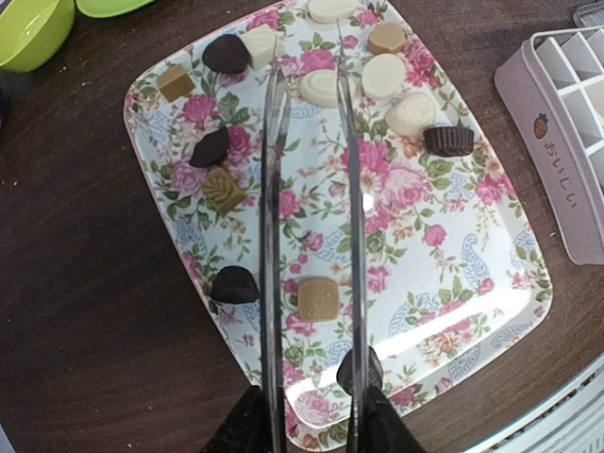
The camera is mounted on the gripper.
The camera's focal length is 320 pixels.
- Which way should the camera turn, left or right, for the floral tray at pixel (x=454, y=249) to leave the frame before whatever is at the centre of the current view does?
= left
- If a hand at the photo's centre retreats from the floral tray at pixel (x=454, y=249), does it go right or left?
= left
